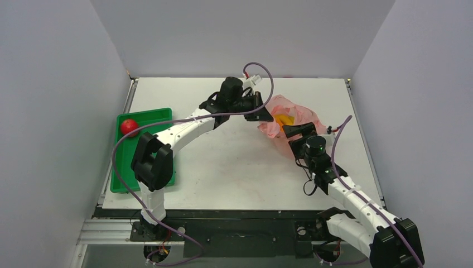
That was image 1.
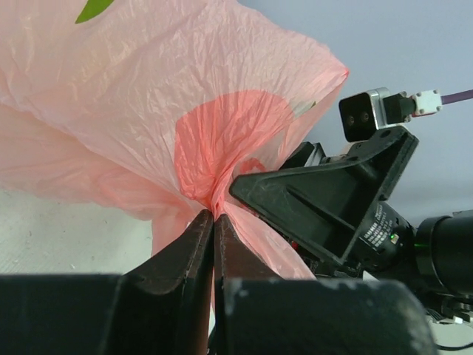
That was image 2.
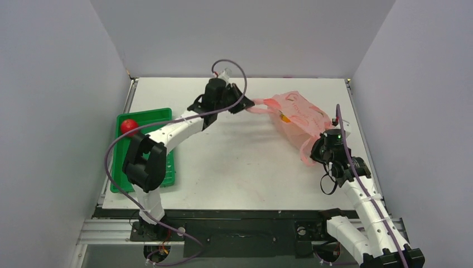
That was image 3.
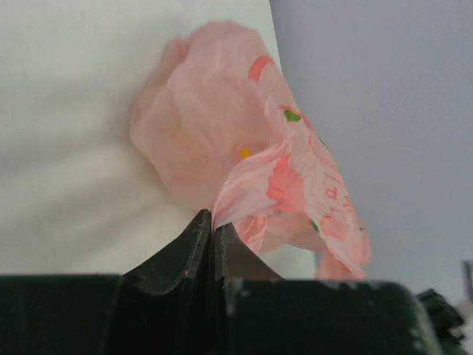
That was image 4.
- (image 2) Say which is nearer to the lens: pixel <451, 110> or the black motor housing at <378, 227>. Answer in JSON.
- {"answer": "black motor housing at <378, 227>"}
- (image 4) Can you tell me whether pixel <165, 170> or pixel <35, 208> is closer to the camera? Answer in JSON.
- {"answer": "pixel <35, 208>"}
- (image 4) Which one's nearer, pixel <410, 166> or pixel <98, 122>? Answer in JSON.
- {"answer": "pixel <98, 122>"}
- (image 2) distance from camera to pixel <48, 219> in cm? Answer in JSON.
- {"answer_cm": 28.9}
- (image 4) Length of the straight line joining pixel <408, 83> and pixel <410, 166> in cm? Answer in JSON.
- {"answer_cm": 15.0}
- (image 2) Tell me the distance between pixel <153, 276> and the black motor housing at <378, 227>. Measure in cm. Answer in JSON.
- {"answer_cm": 21.4}
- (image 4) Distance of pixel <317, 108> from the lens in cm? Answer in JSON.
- {"answer_cm": 67.1}
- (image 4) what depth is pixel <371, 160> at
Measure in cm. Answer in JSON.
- {"answer_cm": 63.6}
